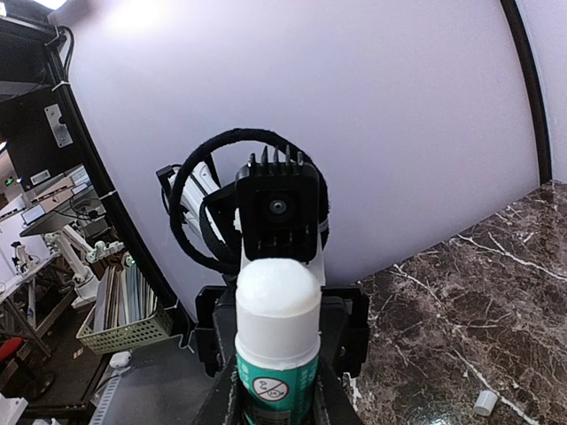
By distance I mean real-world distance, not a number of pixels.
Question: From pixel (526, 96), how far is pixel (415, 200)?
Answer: about 17.2 inches

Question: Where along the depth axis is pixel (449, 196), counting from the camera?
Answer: about 24.1 inches

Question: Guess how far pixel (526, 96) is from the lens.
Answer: about 21.6 inches

